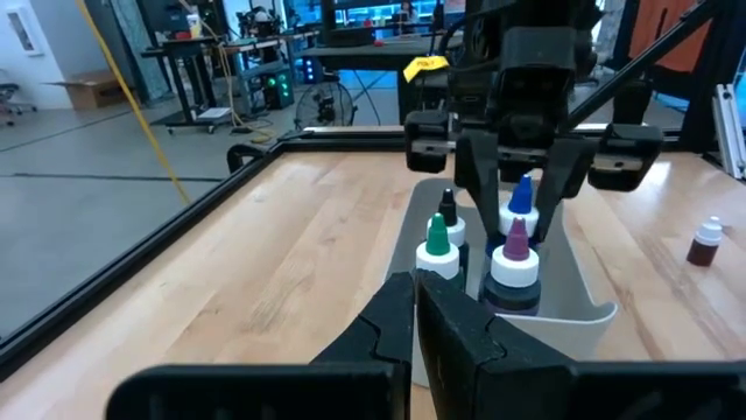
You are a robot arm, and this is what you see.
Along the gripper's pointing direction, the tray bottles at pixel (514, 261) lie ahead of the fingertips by 112 mm.
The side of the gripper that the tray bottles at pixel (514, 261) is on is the right.
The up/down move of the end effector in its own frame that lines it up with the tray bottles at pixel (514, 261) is 52 mm down.
